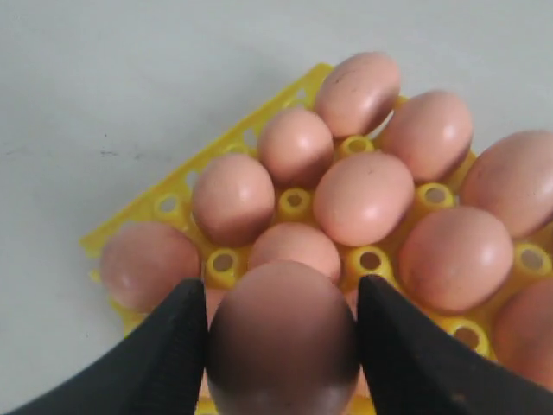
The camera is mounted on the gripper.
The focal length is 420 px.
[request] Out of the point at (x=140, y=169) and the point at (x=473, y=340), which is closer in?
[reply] the point at (x=473, y=340)
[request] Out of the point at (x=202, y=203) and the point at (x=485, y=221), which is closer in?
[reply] the point at (x=485, y=221)
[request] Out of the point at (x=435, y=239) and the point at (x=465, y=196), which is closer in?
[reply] the point at (x=435, y=239)
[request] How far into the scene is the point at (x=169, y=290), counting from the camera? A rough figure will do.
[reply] approx. 0.19 m
